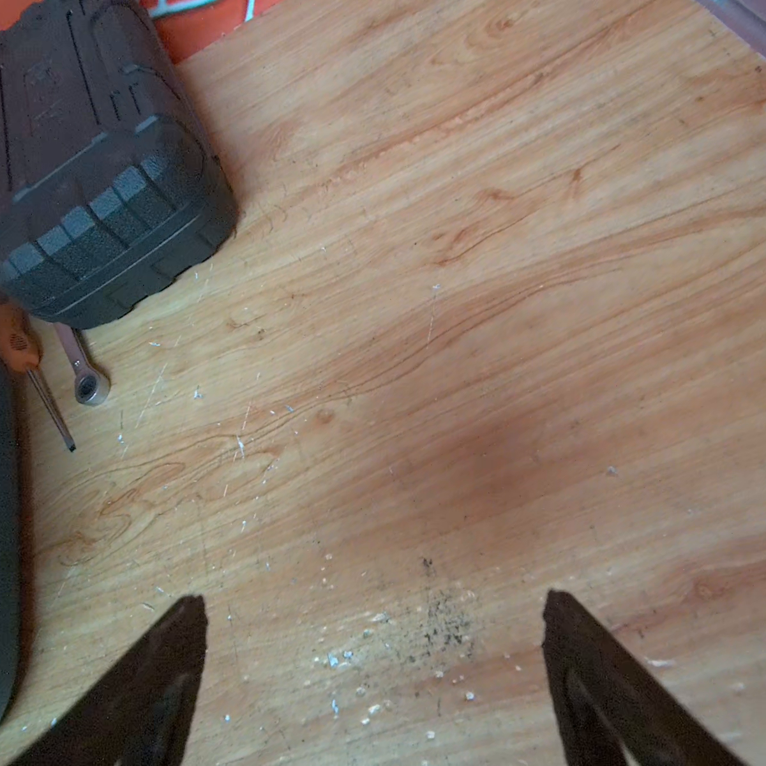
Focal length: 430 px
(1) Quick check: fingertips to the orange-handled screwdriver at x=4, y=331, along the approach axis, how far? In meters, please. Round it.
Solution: 0.20 m
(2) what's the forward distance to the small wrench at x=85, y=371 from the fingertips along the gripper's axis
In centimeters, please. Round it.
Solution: 17 cm
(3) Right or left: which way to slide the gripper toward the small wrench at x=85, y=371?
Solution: Left
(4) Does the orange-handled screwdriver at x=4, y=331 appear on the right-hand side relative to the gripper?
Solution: No
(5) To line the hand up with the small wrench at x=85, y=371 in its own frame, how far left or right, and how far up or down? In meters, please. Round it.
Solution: Left by 0.18 m and down by 0.03 m
